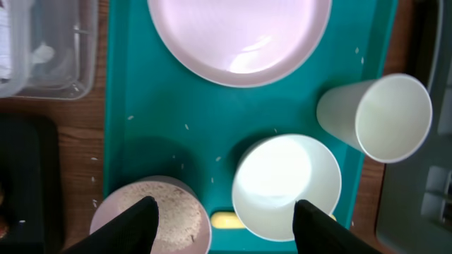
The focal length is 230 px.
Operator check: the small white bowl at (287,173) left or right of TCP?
Right.

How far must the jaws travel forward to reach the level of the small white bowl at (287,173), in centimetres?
15.5 cm.

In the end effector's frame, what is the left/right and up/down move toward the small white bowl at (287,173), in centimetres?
Right by 7.5 cm and down by 10.0 cm.

